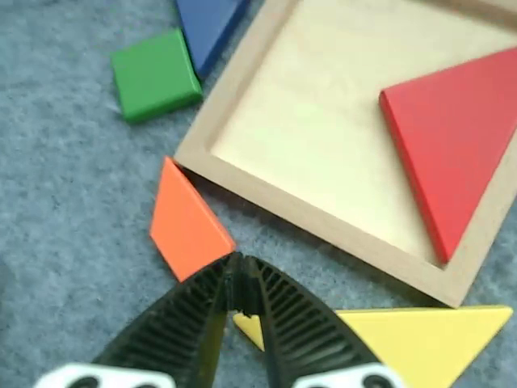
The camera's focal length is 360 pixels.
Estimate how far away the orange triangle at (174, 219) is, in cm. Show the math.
Real size ≈ 2.6 cm
Opposite edges: (150, 236), (204, 200)
Size in pixels = √((204 - 150)² + (236 - 200)²) = 65 px
Distance from the camera = focal length × real size / size in pixels = 360 × 2.6 / 65 = 14.4 cm
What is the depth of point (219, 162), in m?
0.147
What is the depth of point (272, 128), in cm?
15.1
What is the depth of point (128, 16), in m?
0.174
